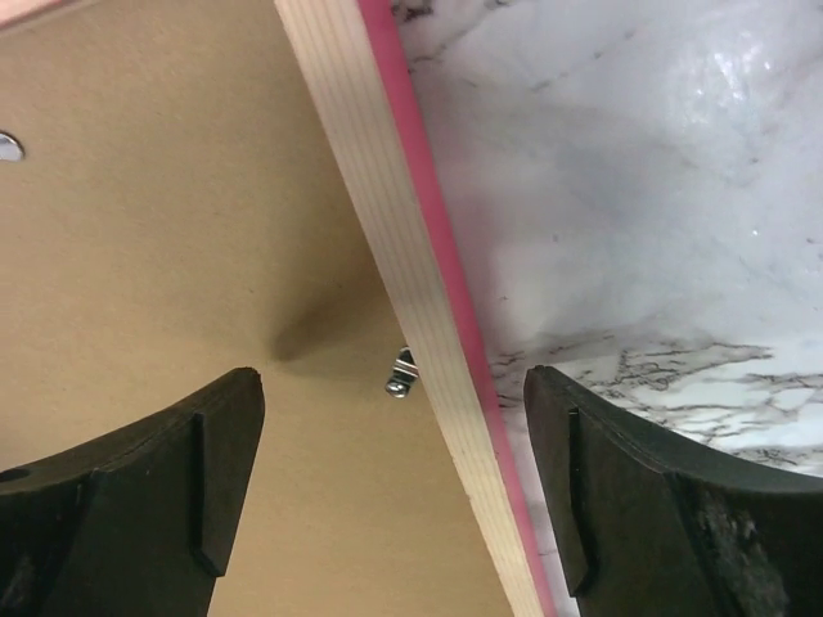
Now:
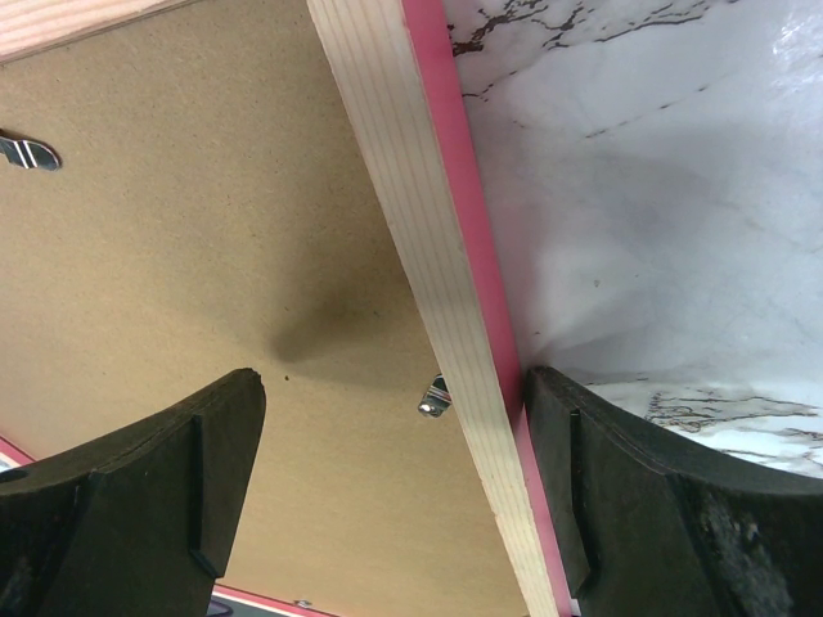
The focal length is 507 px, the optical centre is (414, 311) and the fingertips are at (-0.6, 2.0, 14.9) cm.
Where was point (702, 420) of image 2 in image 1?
[669, 376]
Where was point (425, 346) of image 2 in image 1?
[391, 320]
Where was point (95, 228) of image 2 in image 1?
[57, 221]
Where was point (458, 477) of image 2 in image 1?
[431, 464]
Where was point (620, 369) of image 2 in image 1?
[586, 329]
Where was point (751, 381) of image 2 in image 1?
[708, 326]
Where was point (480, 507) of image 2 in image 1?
[455, 496]
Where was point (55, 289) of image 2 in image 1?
[14, 295]
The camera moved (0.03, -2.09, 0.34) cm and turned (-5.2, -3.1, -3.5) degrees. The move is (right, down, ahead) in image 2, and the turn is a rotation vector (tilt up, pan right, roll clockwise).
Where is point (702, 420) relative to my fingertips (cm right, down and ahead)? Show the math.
Same point in image 1: (669, 376)
Lens distortion: small
Corrected for the turn = (669, 376) rotated by (5.2, 3.1, 3.5) degrees = (699, 347)
Disparity in y = 347 - 420 = -73 px
Pixels from centre = 347 - 311 = 36 px
Depth = (focal length * move down - pixels from centre * move ahead) / disparity = (507 * (-2.09) - 36 * 0.34) / (-73) = (-1059.63 - 12.24) / (-73) = -1071.87 / (-73) = 14.7 cm
Right of the camera: about 8.5 cm
Down from the camera: about 3.2 cm
From the fingertips = (right, down, depth) - fingertips = (8.5, 3.2, 14.7) - (-0.6, 2.0, 14.9) = (9.1, 1.2, -0.2) cm
Between the fingers? no
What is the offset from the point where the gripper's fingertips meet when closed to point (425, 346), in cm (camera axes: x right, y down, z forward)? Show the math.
Same point in image 1: (391, 320)
Lens distortion: small
Corrected for the turn = (391, 320) rotated by (5.2, 3.1, 3.5) degrees = (419, 273)
Disparity in y = 273 - 346 = -73 px
Pixels from centre = 273 - 311 = -38 px
Depth = (focal length * move down - pixels from centre * move ahead) / disparity = (507 * (-2.09) - (-38) * 0.34) / (-73) = (-1059.63 - (-12.92)) / (-73) = -1046.71 / (-73) = 14.3 cm
Right of the camera = (x - centre x) * depth / focal length = (425 - 414) * 14.3 / 507 = 0.3 cm
Down from the camera = (y - centre y) * depth / focal length = (346 - 311) * 14.3 / 507 = 1.0 cm
From the fingertips = (right, down, depth) - fingertips = (0.3, 1.0, 14.3) - (-0.6, 2.0, 14.9) = (0.9, -1.0, -0.6) cm
Between the fingers? yes
